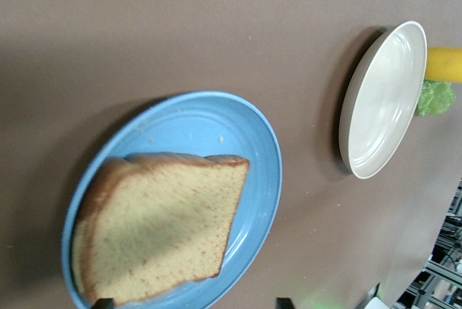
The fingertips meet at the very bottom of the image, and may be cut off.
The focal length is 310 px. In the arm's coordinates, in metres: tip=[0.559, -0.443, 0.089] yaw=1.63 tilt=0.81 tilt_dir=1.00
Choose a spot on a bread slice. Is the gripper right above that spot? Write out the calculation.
Bread slice: at (156, 214)
Where the gripper would land: (132, 244)
Gap right in the picture ≈ 0.021 m
Gap up in the picture ≈ 0.015 m
Picture right, in the arm's axes = (cos(yaw), sin(yaw)) = (cos(1.63), sin(1.63)) = (-0.059, 0.998)
Picture up, in the arm's axes = (-sin(yaw), cos(yaw)) = (-0.998, -0.059)
Move = gap right * picture right + gap up * picture up = 0.021 * (-0.059, 0.998) + 0.015 * (-0.998, -0.059) = (-0.016, 0.020) m
Target = tip + move = (0.559, -0.443) + (-0.016, 0.020) = (0.543, -0.423) m
Distance to move = sqrt((-0.016)^2 + 0.020^2) = 0.026 m
Lined up (within 0.02 m)? 0.026 >= 0.02, so no
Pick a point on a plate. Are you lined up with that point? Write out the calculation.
Plate: at (384, 88)
Where the gripper would land: (132, 244)
Gap right in the picture ≈ 0.392 m
Gap up in the picture ≈ 0.037 m
Picture right, in the arm's axes = (cos(yaw), sin(yaw)) = (cos(1.63), sin(1.63)) = (-0.059, 0.998)
Picture up, in the arm's axes = (-sin(yaw), cos(yaw)) = (-0.998, -0.059)
Move = gap right * picture right + gap up * picture up = 0.392 * (-0.059, 0.998) + 0.037 * (-0.998, -0.059) = (-0.060, 0.389) m
Target = tip + move = (0.559, -0.443) + (-0.060, 0.389) = (0.499, -0.054) m
Distance to move = sqrt((-0.060)^2 + 0.389^2) = 0.394 m
Lined up (within 0.02 m)? 0.394 >= 0.02, so no
